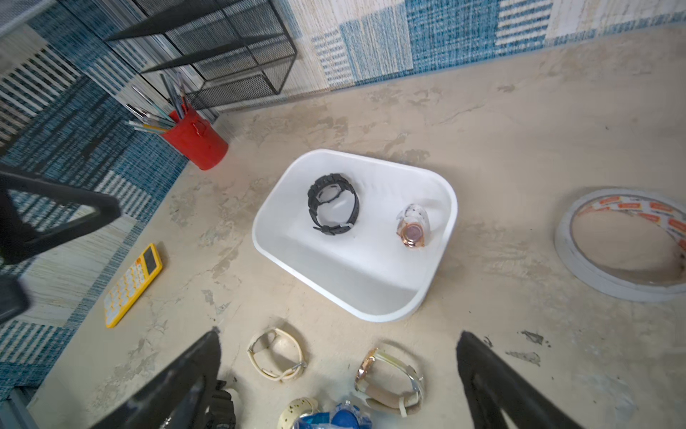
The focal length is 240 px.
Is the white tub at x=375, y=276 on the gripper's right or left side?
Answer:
right
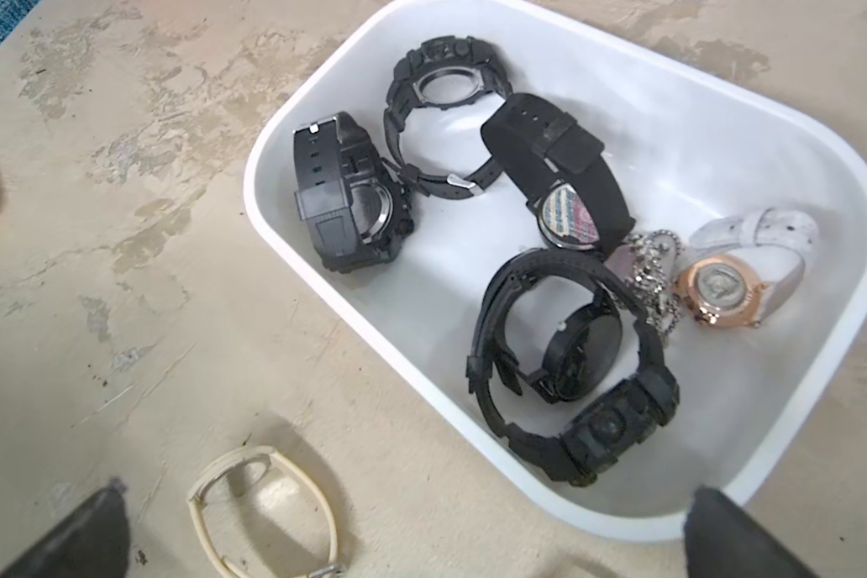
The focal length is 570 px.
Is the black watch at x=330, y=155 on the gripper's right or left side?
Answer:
left
